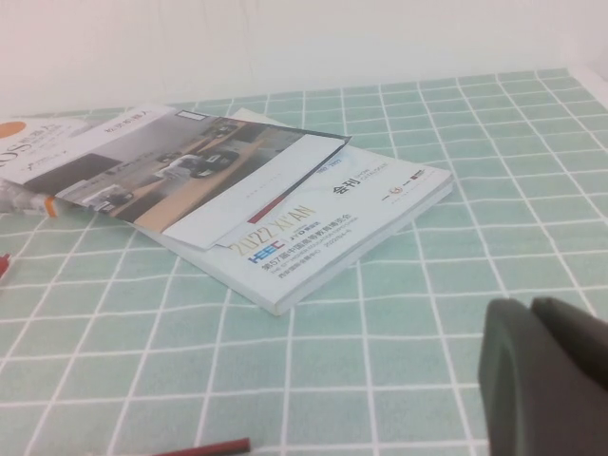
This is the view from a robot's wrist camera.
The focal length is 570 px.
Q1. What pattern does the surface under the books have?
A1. It has a grid of pale green tiles separated by light lines.

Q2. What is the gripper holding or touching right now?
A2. Nothing that can be seen

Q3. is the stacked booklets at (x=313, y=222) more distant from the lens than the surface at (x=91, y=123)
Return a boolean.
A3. False

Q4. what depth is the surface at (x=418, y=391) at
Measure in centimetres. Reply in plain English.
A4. Roughly 32.7cm.

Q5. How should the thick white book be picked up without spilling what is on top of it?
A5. Lift off the loose brochure lying on top first, then grip the book firmly by its edge and keep it level.

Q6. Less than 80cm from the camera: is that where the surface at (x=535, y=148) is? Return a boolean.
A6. True

